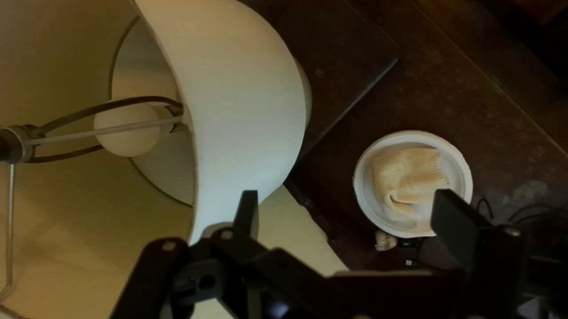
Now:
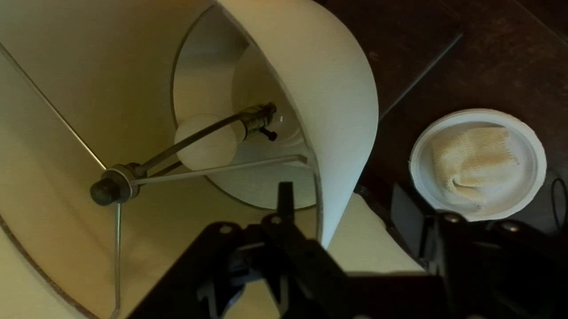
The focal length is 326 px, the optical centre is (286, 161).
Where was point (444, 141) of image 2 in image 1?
[384, 159]
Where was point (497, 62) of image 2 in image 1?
[431, 89]
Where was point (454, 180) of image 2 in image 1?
[391, 196]
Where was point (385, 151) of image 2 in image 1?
[332, 167]
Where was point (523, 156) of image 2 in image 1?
[453, 176]
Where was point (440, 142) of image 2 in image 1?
[380, 159]
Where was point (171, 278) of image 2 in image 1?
on the gripper
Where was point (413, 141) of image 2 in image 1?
[357, 158]
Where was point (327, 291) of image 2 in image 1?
on the gripper
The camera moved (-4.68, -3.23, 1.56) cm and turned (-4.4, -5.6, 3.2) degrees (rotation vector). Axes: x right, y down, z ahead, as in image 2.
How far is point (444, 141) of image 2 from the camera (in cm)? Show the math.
Match in image 1: (384, 159)
Lens distortion: small
Without the rotation = (384, 159) rotated by (4.4, 5.6, -3.2) degrees = (419, 127)
Parallax in x = 419 − 444 = -25 px
Pixels from centre = 419 − 286 = 133 px
Depth = (focal length × move right − pixels from centre × move ahead) ÷ parallax = (326 × (-4.68) − 133 × 1.56) ÷ (-25) = (-1525.68 − 207.48) ÷ (-25) = -1733.16 ÷ (-25) = 69.3 cm
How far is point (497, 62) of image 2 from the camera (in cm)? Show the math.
Match in image 1: (431, 89)
Lens distortion: small
Without the rotation = (431, 89) rotated by (4.4, 5.6, -3.2) degrees = (469, 48)
Parallax in x = 469 − 497 = -28 px
Pixels from centre = 469 − 286 = 183 px
Depth = (focal length × move right − pixels from centre × move ahead) ÷ parallax = (326 × (-4.68) − 183 × 1.56) ÷ (-28) = (-1525.68 − 285.48) ÷ (-28) = -1811.16 ÷ (-28) = 64.7 cm
